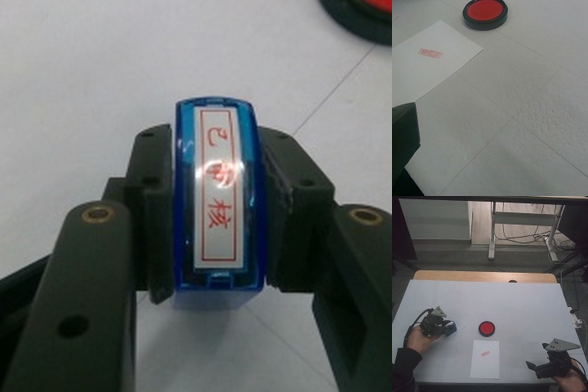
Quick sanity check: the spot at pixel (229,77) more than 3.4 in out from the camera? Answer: Yes.
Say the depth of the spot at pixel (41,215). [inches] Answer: 5.4
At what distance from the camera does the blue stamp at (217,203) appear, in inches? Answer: 3.5
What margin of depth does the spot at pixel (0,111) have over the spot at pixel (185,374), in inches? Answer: 1.1
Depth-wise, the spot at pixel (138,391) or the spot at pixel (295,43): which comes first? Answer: spot at pixel (138,391)
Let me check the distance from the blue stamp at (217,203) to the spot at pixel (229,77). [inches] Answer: 3.5
